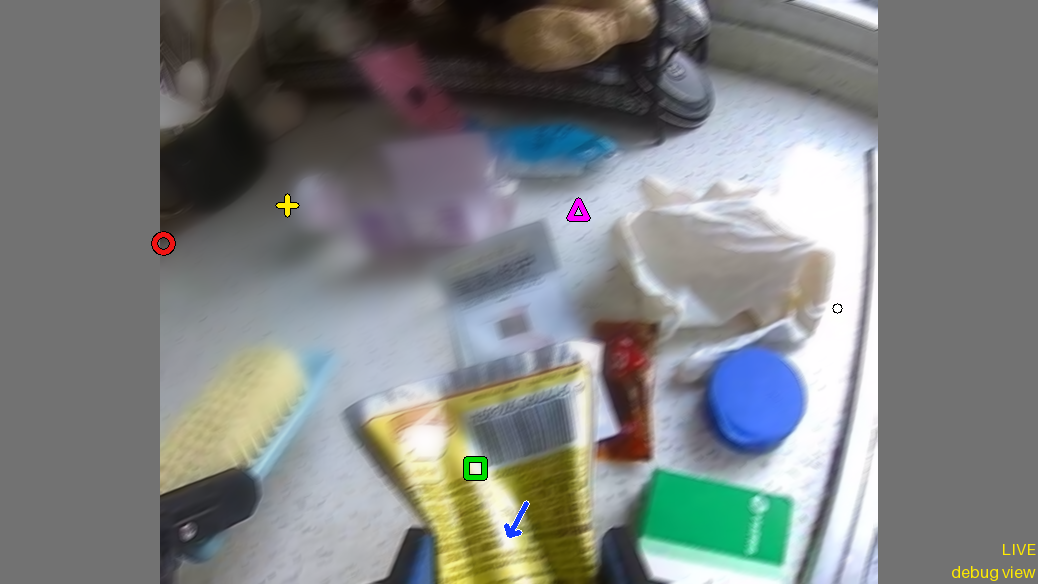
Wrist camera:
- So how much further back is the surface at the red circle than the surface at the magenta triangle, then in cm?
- 8.9 centimeters.
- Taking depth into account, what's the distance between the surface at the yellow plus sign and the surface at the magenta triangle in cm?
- 22.5 centimeters.
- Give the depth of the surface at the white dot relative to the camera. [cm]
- 23.1 centimeters.
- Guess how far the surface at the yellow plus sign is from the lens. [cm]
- 36.6 centimeters.
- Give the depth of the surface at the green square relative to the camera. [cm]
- 10.7 centimeters.
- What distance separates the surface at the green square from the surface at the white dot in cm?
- 22.0 centimeters.
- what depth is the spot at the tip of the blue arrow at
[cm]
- 9.9 centimeters.
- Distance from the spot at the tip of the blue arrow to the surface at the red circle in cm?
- 45.0 centimeters.
